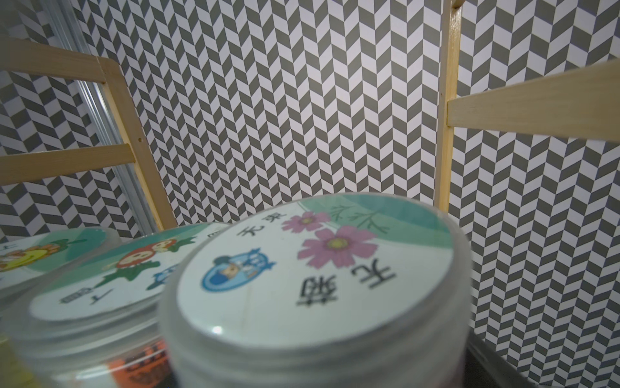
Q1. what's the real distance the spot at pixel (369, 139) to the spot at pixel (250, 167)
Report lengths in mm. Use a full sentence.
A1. The direct distance between the spot at pixel (369, 139) and the spot at pixel (250, 167) works out to 280 mm.

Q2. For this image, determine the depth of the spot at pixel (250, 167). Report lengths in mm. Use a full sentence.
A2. The spot at pixel (250, 167) has a depth from the camera of 507 mm.

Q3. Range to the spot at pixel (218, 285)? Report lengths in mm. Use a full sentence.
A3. The distance from the camera to the spot at pixel (218, 285) is 65 mm.

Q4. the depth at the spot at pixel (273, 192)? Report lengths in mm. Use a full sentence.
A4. The spot at pixel (273, 192) is at a depth of 515 mm.

